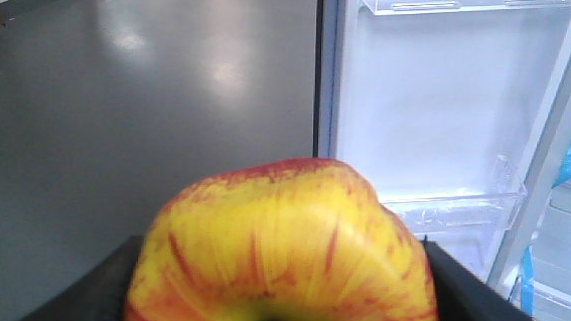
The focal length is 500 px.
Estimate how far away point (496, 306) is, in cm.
8.5
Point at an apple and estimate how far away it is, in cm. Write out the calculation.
Location: (280, 292)
Edges: (131, 282), (432, 282)
Size in pixels = 432 - 131 = 301 px
Physical size ≈ 5.6 cm
Depth = focal length · physical size / size in pixels = 500 · 5.6 / 301 = 9.3 cm
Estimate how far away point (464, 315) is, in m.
0.083
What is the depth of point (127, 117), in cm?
239.8
